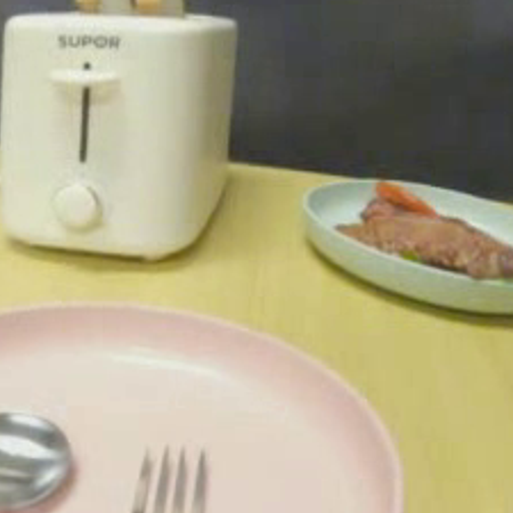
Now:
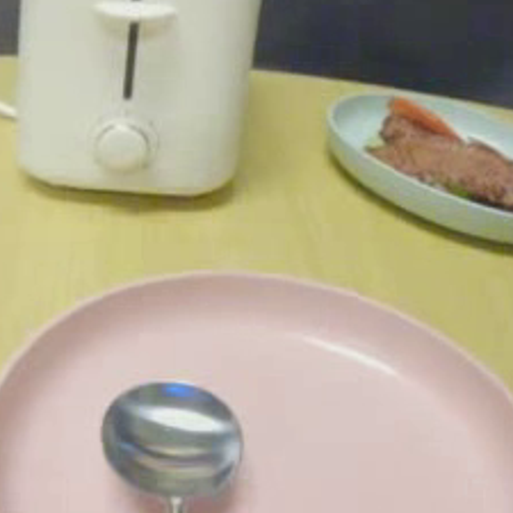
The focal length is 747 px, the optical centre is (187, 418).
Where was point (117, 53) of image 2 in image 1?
[72, 118]
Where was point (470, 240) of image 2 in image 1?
[426, 307]
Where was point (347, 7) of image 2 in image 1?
[374, 112]
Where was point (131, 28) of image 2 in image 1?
[83, 94]
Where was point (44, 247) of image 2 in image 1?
[0, 293]
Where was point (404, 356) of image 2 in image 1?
[291, 388]
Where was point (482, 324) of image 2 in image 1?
[412, 378]
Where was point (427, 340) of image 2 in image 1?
[312, 371]
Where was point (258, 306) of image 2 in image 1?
[157, 339]
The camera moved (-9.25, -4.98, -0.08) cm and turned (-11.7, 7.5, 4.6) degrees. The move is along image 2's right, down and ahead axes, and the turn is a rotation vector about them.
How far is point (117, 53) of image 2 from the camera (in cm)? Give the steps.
Match in image 1: (72, 118)
Lens distortion: too large to triangulate
Estimated depth ≈ 32.9 cm
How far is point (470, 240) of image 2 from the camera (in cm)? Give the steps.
Match in image 1: (426, 307)
Lens distortion: too large to triangulate
Estimated depth ≈ 43.3 cm
